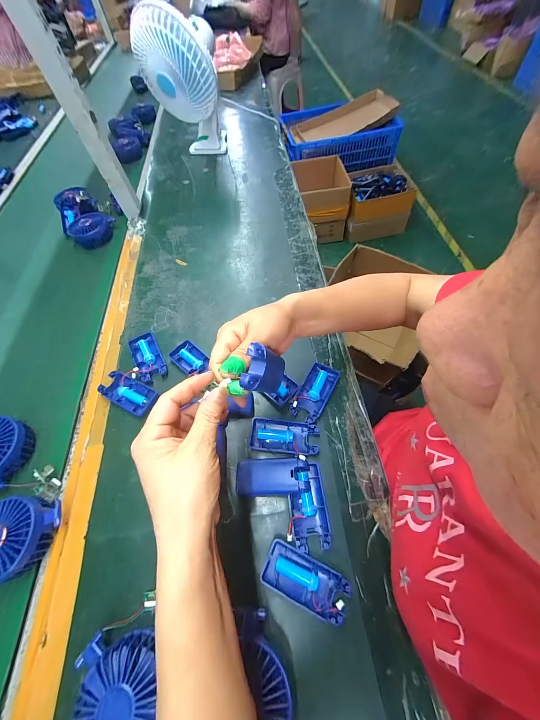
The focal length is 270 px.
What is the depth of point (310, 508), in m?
0.324
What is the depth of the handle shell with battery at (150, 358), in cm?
46.3
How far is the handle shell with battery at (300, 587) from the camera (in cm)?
29.8
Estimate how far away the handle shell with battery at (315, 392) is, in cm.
41.5
